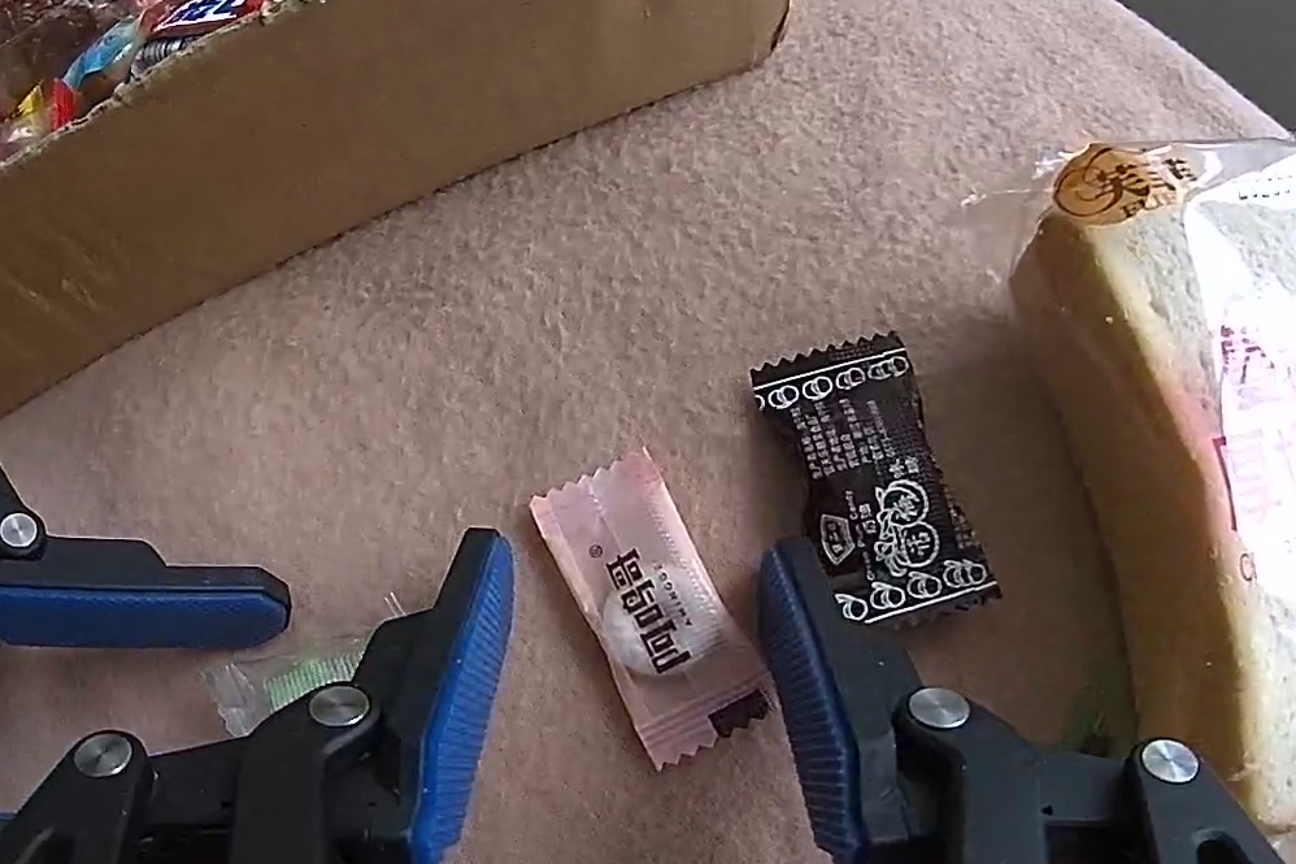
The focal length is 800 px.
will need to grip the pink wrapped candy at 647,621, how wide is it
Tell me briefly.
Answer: Probably around 20 mm.
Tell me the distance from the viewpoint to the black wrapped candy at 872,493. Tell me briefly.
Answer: Estimated at 118 mm.
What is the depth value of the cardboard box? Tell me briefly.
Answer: Depth: 156 mm.
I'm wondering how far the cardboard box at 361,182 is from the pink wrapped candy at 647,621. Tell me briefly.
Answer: Just about 103 mm.
